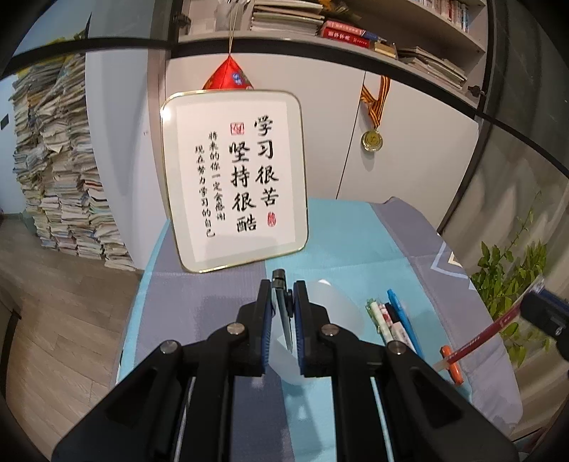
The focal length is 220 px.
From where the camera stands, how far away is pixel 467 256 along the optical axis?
2.345 ft

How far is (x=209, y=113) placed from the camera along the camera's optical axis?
23.4cm

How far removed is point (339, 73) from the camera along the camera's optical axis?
0.435 m

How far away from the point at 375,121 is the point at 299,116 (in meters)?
0.345

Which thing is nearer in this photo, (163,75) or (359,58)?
(163,75)

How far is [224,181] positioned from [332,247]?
0.661ft

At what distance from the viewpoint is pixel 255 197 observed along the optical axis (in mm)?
288

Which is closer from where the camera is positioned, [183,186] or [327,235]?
[183,186]

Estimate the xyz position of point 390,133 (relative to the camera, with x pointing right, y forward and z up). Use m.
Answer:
(0.311, 0.546, 0.291)

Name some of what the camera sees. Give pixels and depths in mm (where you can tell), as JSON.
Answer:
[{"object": "orange marker", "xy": [453, 366]}, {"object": "dark pen", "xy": [283, 309]}, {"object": "translucent cup", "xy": [334, 313], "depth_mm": 175}]

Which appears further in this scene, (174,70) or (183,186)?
(174,70)

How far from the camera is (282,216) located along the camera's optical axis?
0.311 meters

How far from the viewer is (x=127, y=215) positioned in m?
0.589

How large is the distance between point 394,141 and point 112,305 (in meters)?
1.236

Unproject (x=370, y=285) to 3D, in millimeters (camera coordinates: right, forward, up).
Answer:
(126, 301, -80)

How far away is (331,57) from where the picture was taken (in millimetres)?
417

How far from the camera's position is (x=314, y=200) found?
458 millimetres

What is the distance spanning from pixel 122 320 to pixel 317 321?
93.8 centimetres
